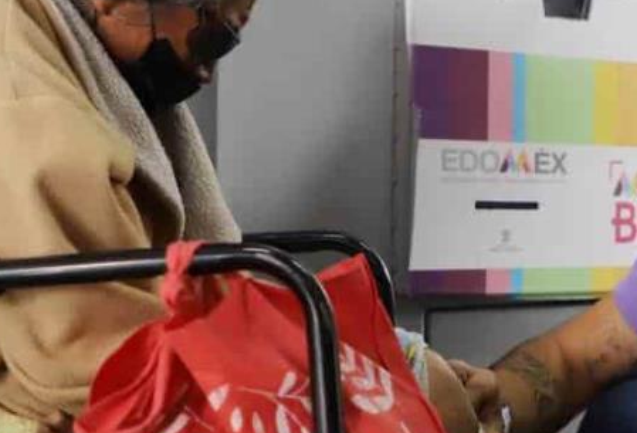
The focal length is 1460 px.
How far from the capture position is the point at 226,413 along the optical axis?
1048mm

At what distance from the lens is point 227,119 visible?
91.8 inches

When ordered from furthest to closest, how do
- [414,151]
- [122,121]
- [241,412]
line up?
[414,151], [122,121], [241,412]

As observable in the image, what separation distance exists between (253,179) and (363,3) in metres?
0.36

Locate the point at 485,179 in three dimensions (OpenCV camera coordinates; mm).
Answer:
(234, -52, 2034)

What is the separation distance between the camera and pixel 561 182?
2110 millimetres

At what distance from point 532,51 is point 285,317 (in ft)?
3.42

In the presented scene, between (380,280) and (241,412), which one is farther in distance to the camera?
(380,280)

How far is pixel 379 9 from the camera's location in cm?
202

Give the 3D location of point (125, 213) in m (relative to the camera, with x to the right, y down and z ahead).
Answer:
(-0.15, 0.00, 1.16)

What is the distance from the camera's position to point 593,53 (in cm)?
213

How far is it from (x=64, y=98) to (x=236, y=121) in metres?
1.16

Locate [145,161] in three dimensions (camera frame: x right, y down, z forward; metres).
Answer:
(-0.15, -0.05, 1.33)

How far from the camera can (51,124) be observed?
111 cm

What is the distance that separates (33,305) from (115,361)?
0.09 metres

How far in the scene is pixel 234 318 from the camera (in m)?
1.10

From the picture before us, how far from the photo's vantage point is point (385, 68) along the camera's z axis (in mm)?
2003

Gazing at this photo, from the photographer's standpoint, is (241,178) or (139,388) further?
(241,178)

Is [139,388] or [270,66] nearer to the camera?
[139,388]

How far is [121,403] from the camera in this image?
106cm

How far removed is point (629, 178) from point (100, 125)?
3.99 ft

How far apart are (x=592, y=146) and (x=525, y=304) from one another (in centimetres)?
26

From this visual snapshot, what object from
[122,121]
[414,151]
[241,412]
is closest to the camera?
[241,412]
